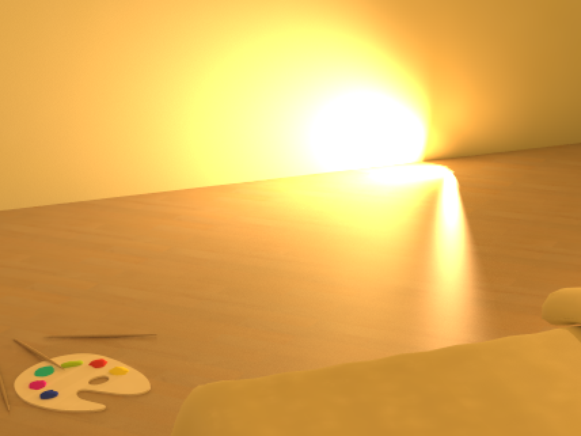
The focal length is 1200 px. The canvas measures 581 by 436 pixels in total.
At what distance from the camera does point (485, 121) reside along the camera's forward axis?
5131mm

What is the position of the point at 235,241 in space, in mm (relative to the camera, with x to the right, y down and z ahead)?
(-189, 78, 4194)

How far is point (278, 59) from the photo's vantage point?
483 centimetres

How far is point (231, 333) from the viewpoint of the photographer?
339 centimetres

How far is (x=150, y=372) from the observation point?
10.4 feet

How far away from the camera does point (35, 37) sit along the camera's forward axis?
4579 mm

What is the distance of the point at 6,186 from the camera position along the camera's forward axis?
4708 millimetres

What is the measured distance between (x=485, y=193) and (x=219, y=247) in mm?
1104

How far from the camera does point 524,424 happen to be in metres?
1.85

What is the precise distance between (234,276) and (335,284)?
13.5 inches

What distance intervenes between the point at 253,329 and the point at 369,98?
1812mm

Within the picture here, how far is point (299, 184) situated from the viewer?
4865 millimetres

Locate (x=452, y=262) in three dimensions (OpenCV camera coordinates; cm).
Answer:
(52, 14, 385)

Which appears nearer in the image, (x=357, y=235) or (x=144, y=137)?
(x=357, y=235)

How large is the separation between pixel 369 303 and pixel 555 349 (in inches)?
57.5

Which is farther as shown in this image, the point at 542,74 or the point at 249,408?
the point at 542,74

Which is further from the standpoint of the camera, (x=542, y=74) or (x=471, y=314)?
(x=542, y=74)

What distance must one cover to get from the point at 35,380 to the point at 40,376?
4 centimetres

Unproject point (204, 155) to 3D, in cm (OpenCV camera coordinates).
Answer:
(-35, -25, 487)

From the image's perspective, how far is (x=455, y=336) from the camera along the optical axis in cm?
328

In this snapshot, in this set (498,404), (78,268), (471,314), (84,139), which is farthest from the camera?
(84,139)

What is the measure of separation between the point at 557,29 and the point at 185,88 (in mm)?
1626

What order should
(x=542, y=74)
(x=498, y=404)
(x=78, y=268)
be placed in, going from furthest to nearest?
(x=542, y=74), (x=78, y=268), (x=498, y=404)
